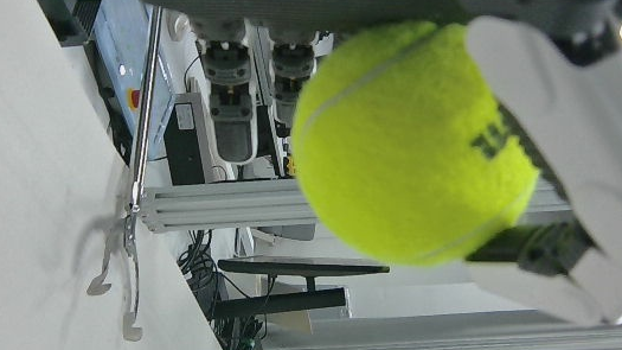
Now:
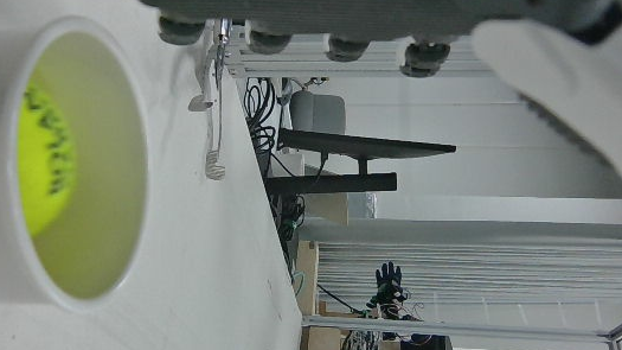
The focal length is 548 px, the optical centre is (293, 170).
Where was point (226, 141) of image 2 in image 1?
[151, 294]
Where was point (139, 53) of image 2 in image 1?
[31, 253]
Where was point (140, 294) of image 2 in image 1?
out of view
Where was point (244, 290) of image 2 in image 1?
out of view
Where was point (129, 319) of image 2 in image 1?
out of view
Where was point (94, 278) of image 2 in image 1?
out of view
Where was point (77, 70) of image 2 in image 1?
out of view
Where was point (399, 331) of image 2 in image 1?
out of view
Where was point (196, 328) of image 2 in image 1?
out of view
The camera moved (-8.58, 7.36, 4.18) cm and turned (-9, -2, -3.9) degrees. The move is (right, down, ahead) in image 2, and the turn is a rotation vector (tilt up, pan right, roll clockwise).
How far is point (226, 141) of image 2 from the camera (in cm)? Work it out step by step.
In image 1: (151, 294)
Lens distortion: small
Corrected for the turn = (151, 294) rotated by (9, 2, 3.9) degrees = (169, 196)
Disparity in x = 169 - 226 = -57 px
Pixels from centre = 169 - 293 = -124 px
Depth = (focal length * move right - pixels from centre * move ahead) / disparity = (548 * (-8.58) - (-124) * 4.18) / (-57) = (-4701.84 - (-518.32)) / (-57) = -4183.52 / (-57) = 73.4 cm
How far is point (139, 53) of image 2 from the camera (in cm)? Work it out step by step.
In image 1: (31, 253)
Lens distortion: small
Corrected for the turn = (31, 253) rotated by (9, 2, 3.9) degrees = (54, 149)
Disparity in y = 149 - 53 = 96 px
Pixels from centre = 149 - 170 = -21 px
Depth = (focal length * move down - pixels from centre * move ahead) / disparity = (548 * 7.36 - (-21) * 4.18) / 96 = (4033.28 - (-87.78)) / 96 = 4121.06 / 96 = 42.9 cm
